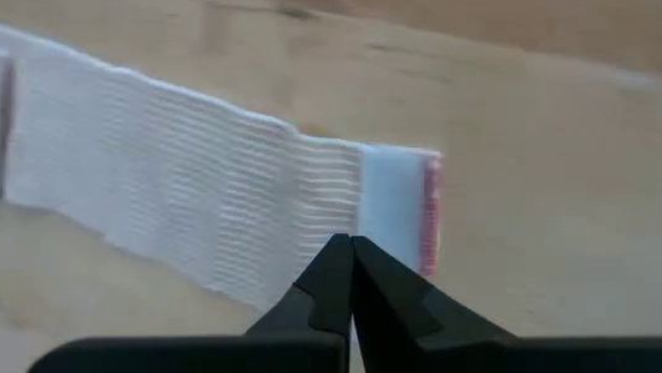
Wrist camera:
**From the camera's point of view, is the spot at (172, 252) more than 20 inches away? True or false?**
False

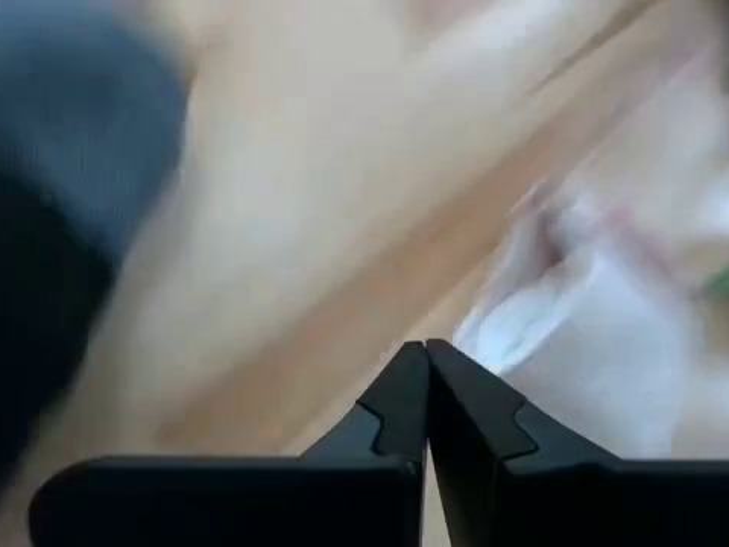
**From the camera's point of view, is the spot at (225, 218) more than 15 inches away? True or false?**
False

